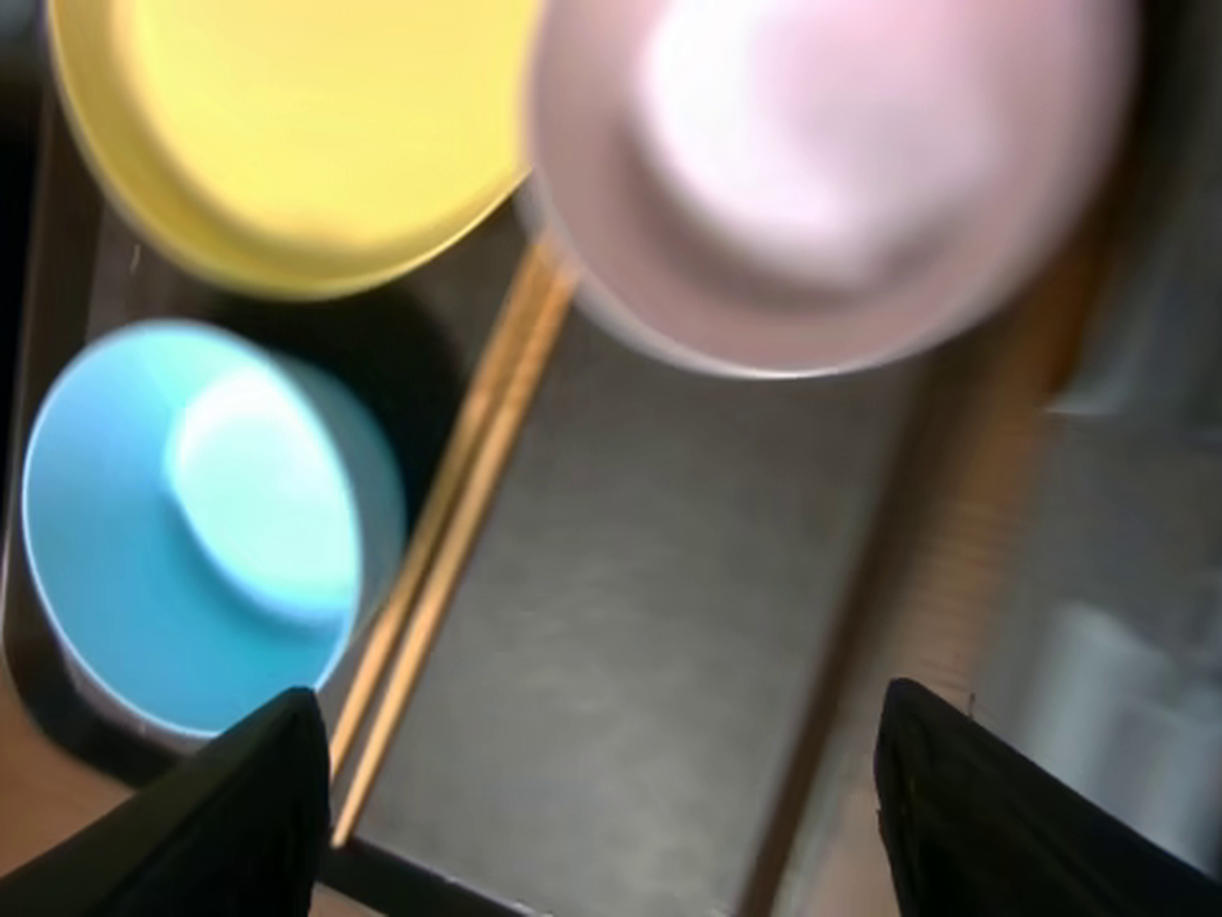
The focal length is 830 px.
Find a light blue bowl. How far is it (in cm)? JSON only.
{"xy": [212, 485], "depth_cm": 28.3}
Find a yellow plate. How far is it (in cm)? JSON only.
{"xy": [296, 126], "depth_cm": 25.4}
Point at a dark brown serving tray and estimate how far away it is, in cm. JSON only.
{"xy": [579, 790], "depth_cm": 25.7}
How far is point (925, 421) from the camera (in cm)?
21.2
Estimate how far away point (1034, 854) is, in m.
0.060
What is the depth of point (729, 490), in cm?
23.2
